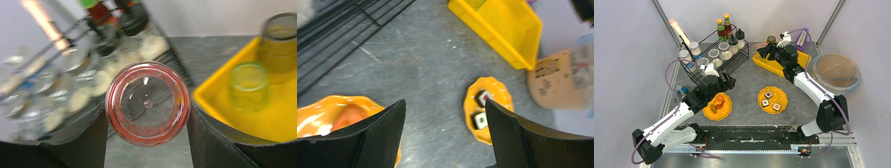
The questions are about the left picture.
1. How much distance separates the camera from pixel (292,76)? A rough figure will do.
Maybe 34 centimeters.
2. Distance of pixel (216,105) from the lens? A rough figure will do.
Depth: 40 centimeters.
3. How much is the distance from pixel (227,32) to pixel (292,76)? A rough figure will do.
That's roughly 21 centimeters.
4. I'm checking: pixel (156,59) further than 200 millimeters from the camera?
Yep.
